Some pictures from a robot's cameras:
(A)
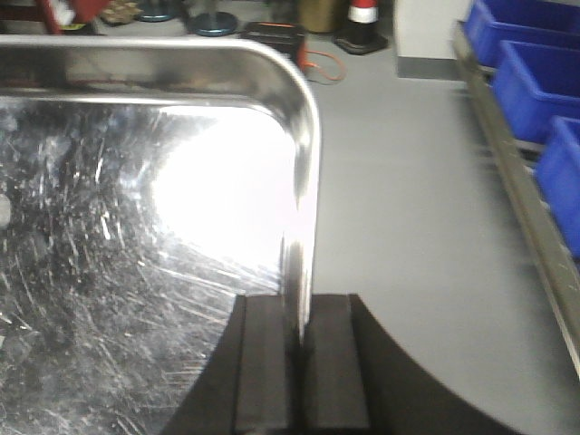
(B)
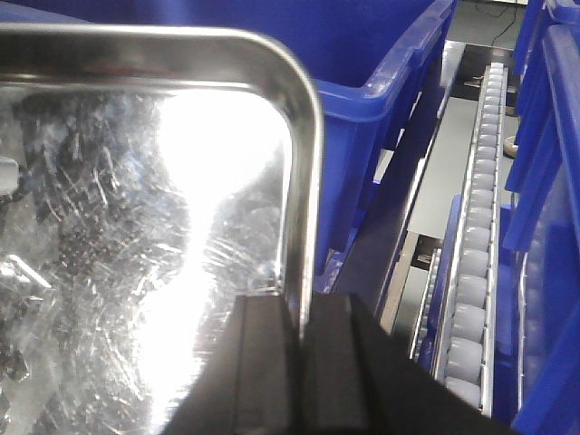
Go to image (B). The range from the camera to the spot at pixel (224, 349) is nine centimetres.
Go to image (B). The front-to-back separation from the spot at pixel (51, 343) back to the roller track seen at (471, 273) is twenty-seven centimetres.
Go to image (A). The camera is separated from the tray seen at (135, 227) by eighteen centimetres.
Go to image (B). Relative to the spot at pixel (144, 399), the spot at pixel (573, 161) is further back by six centimetres.
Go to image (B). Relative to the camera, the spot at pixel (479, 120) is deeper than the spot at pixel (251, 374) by sixty-two centimetres.
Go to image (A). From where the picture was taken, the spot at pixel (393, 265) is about one hundred forty-four centimetres away.
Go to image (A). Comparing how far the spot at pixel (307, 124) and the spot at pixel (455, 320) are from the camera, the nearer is the spot at pixel (307, 124).
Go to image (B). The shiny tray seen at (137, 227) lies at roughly seventeen centimetres from the camera.
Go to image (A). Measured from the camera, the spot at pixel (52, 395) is sixteen centimetres away.
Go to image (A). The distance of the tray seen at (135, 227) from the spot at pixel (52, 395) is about seven centimetres.
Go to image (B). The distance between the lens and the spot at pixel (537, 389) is twenty-three centimetres.
